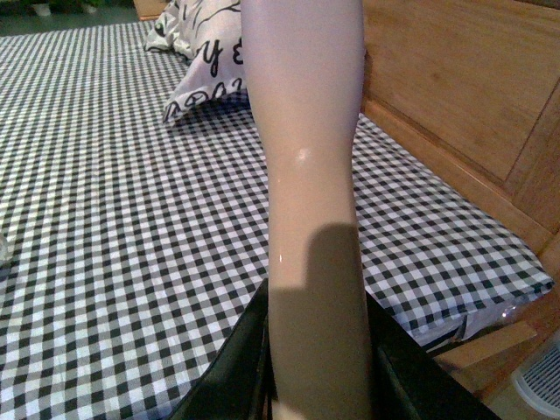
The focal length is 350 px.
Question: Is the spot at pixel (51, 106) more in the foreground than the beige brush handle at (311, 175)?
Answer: no

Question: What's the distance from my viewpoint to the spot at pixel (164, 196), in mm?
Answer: 514

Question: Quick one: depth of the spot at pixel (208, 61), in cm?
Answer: 65.4

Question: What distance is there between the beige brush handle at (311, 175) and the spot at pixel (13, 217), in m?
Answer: 0.543

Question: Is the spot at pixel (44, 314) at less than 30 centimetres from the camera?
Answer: no

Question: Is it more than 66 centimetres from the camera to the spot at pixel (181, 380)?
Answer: no

